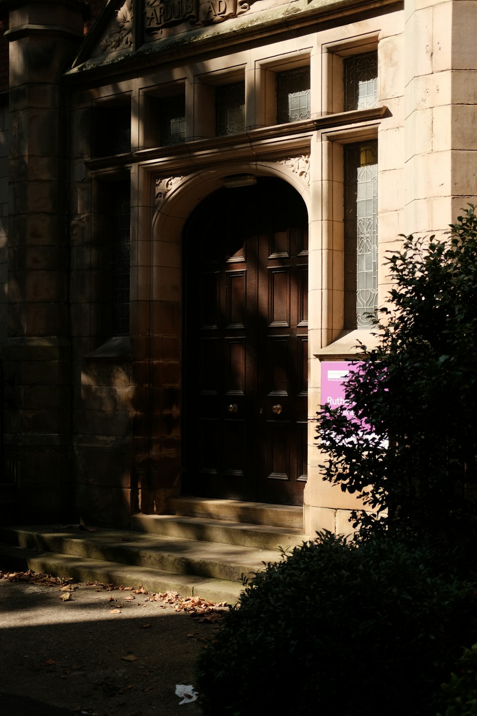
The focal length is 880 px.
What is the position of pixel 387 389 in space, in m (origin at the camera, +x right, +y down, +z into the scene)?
(0.91, 0.19, 5.39)

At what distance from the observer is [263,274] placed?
8.92m

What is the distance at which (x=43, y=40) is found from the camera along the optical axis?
9719mm

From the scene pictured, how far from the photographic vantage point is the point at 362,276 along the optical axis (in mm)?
7977

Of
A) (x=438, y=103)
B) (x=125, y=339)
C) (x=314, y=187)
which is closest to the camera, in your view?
(x=438, y=103)

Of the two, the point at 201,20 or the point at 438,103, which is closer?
the point at 438,103

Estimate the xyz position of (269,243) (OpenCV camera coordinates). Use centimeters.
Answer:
(31, -115, 889)

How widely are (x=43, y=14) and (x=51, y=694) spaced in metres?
7.35

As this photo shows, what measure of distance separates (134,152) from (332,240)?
258 cm

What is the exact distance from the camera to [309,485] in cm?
787

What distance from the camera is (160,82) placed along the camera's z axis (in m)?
9.08

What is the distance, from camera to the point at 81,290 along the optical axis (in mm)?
9719

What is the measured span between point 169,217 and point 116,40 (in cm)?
206

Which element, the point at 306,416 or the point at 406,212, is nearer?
the point at 406,212

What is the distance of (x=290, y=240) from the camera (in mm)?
8742

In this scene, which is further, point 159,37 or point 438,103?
point 159,37

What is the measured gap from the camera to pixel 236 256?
919 centimetres

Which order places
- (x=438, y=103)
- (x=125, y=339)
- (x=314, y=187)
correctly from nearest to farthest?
(x=438, y=103) < (x=314, y=187) < (x=125, y=339)

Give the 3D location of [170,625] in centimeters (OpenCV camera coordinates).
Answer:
(-50, 197, 651)

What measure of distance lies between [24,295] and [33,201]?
3.41ft

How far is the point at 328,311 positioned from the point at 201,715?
4.03 m

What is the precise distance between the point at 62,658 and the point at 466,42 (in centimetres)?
521

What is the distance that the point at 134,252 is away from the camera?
924cm
